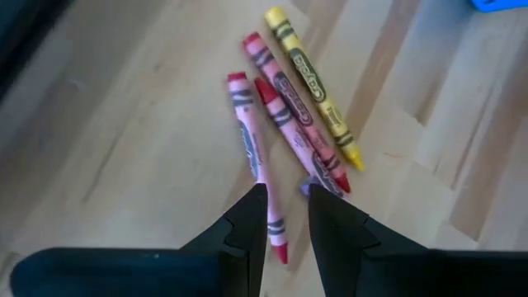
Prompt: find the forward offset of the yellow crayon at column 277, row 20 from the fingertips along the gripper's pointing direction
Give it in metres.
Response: approx. 0.036 metres

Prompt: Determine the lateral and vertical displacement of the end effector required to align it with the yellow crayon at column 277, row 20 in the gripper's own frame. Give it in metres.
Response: left by 0.005 metres / up by 0.070 metres

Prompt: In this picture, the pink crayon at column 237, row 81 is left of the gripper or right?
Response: left

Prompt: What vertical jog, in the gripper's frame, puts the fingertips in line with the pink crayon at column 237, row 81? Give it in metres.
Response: up by 0.044 metres

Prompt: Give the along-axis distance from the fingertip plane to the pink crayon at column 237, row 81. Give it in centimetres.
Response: approx. 2.0 centimetres

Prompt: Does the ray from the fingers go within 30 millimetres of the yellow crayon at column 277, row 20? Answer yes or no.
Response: no

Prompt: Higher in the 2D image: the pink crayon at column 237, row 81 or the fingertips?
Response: the pink crayon at column 237, row 81

